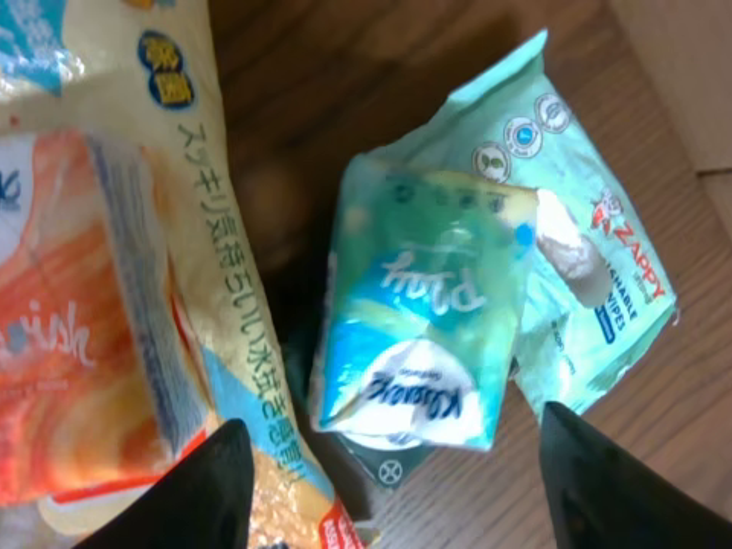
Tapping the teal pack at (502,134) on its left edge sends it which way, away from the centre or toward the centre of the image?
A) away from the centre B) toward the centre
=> A
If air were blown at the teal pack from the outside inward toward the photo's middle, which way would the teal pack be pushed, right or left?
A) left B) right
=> A
